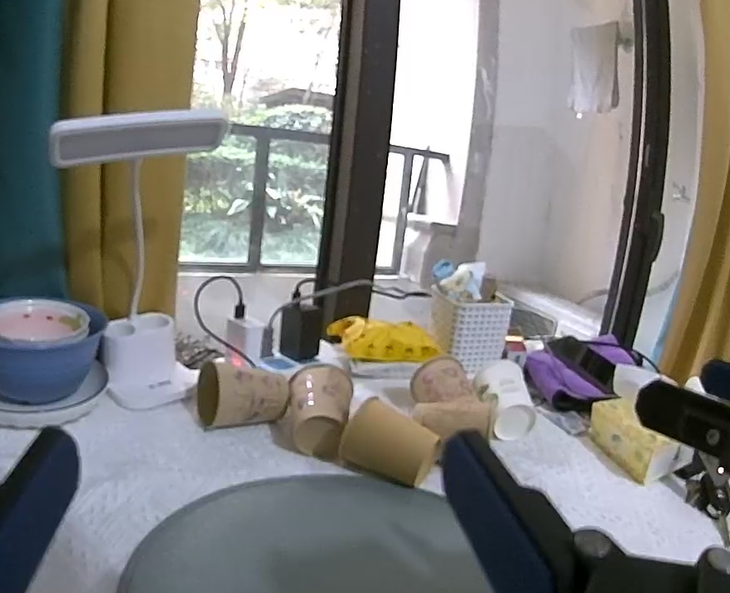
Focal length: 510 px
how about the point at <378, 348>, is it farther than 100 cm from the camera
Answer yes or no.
no
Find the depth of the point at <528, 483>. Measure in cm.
48.2 cm
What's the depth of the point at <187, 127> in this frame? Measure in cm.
39.4 cm
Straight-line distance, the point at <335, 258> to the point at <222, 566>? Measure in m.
0.524 m
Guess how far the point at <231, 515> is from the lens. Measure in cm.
36.9 cm
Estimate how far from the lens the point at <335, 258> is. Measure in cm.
77.0 cm
